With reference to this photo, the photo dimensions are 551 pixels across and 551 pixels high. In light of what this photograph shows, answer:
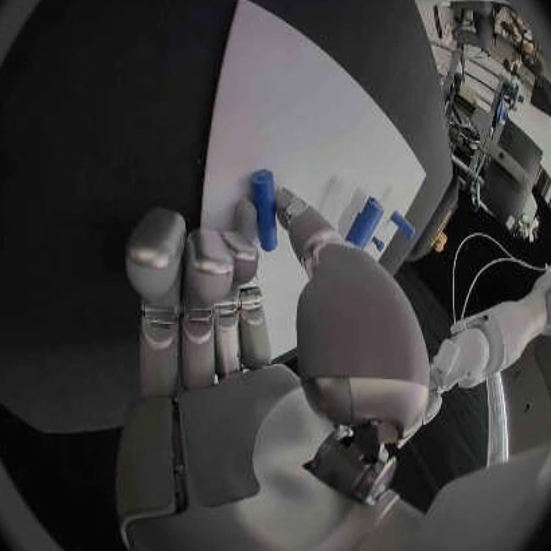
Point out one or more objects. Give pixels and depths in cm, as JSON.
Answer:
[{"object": "small blue peg", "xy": [264, 207], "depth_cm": 11.5}, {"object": "board", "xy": [317, 102], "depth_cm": 9.5}]

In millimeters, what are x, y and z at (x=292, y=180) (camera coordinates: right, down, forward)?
(13, -56, 125)

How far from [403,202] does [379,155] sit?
155 millimetres

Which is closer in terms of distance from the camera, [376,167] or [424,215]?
[376,167]

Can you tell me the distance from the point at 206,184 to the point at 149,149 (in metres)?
0.036

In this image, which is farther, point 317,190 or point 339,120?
point 317,190

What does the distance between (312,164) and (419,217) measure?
18.87 inches

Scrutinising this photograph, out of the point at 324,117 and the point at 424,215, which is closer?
the point at 324,117

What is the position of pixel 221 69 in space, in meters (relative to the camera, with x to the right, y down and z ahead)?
(-0.026, -0.080, 0.062)

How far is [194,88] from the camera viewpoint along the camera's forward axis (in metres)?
0.064

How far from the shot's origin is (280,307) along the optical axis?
23.2 centimetres

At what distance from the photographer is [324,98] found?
0.311ft

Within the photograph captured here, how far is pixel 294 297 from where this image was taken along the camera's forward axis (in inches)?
9.38

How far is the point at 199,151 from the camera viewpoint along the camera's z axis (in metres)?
0.086

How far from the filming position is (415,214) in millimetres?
360

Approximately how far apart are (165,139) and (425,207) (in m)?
0.588

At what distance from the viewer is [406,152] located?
178 millimetres

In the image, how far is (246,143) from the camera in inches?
3.64
